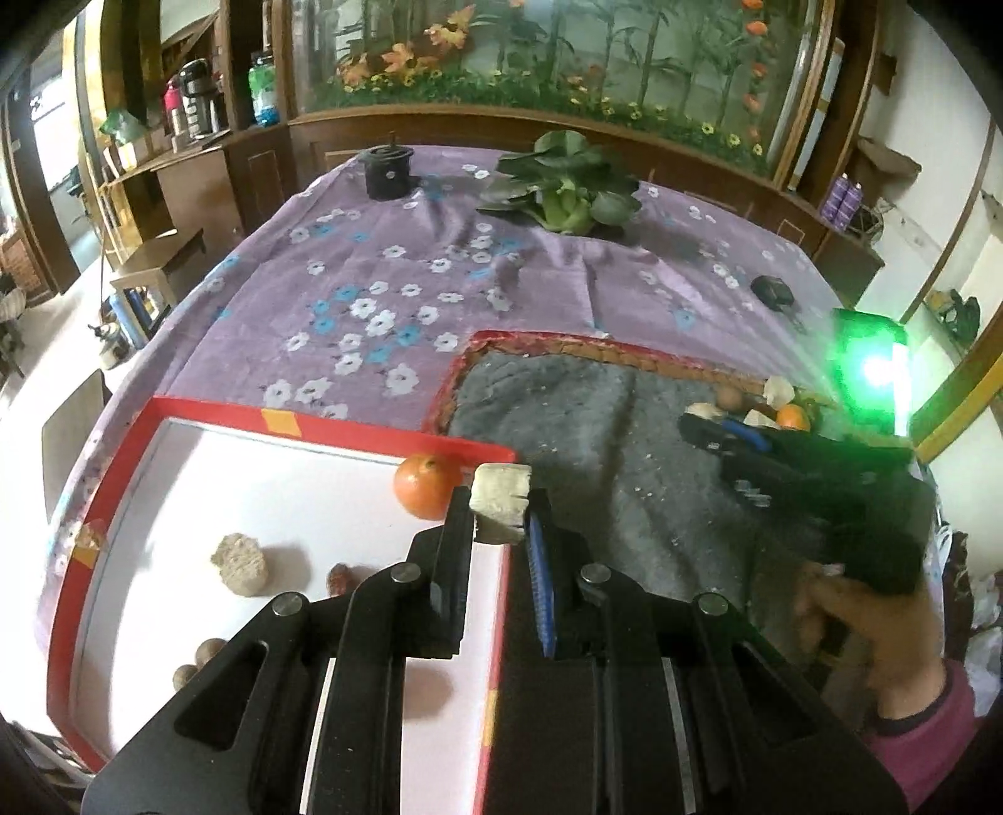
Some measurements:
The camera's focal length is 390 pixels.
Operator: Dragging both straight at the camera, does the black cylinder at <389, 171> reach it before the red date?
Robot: No
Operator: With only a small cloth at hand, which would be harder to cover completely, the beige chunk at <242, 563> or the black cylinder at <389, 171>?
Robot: The black cylinder
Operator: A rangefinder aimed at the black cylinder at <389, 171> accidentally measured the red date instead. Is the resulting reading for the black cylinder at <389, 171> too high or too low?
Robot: Too low
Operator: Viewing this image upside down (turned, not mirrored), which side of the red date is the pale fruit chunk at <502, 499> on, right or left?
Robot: Left
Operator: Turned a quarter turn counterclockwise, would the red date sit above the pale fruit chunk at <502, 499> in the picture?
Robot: No
